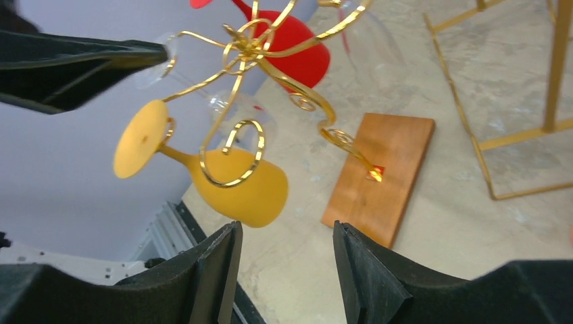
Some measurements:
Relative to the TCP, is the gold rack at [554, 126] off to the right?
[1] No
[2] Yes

2

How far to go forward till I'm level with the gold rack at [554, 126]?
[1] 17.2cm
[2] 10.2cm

1

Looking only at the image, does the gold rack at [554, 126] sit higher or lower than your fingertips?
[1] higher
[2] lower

1

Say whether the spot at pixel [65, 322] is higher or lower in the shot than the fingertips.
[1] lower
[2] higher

1

